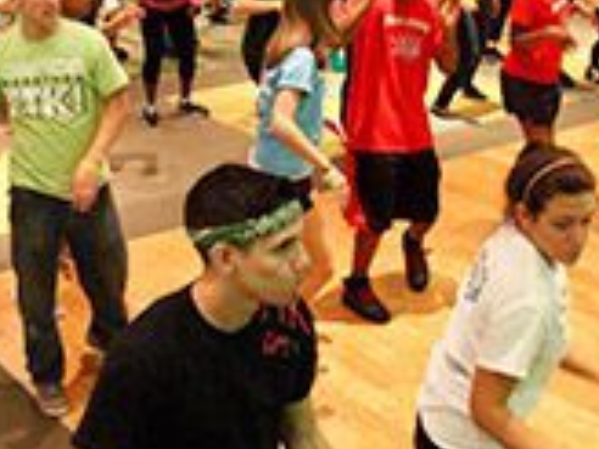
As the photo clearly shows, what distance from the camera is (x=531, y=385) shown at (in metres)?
2.86

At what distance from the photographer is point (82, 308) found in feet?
19.1

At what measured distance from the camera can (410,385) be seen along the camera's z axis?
5.20 meters

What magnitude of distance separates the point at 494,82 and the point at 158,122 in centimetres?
286

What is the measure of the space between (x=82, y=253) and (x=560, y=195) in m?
2.32

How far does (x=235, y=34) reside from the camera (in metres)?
11.9

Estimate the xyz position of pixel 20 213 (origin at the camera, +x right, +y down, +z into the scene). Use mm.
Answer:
(-953, -39, 4511)

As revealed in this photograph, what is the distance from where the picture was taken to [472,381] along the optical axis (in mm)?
2813

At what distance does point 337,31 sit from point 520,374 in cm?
268

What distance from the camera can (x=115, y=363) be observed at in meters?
2.24

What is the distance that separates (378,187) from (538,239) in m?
2.78

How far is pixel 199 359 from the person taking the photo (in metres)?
2.28

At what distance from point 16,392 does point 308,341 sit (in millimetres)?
2723

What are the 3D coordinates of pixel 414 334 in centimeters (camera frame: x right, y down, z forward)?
(48, 46, 566)

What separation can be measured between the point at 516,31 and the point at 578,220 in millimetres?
3851

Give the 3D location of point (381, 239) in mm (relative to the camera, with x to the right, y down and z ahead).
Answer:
(387, 67, 6317)

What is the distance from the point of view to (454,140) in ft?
28.2

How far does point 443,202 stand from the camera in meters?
7.37
